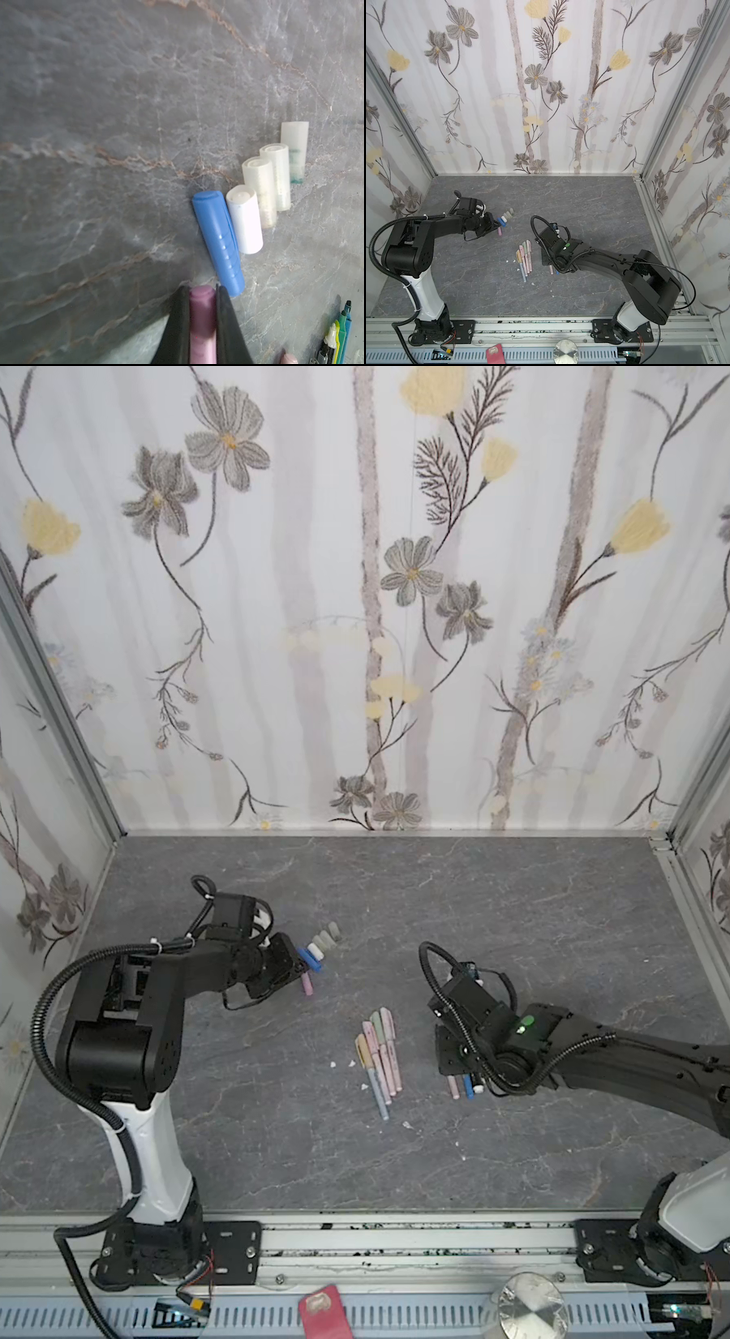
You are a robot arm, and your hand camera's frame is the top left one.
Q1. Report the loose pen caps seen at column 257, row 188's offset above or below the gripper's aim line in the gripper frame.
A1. You need 36 mm up.

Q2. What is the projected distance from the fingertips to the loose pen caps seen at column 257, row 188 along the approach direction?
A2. That'd be 32 mm.

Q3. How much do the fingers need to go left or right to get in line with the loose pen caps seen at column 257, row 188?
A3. It's 30 mm right.

